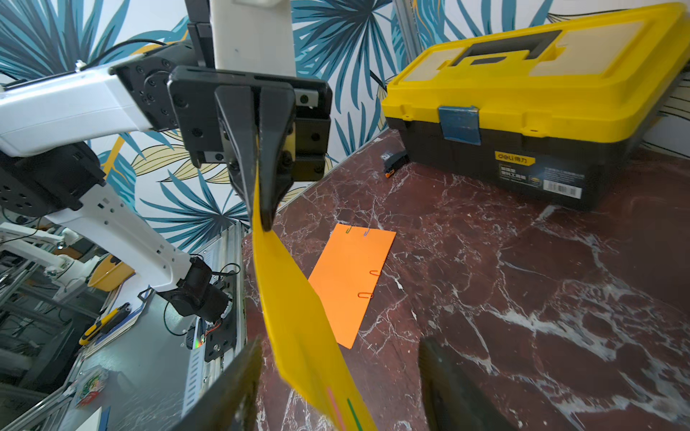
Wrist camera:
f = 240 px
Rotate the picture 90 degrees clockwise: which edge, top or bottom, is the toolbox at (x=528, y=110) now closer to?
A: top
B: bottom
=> B: bottom
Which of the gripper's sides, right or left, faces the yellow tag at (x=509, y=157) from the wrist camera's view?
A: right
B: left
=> A: right
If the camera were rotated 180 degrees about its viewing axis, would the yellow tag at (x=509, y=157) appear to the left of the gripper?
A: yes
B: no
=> A: yes
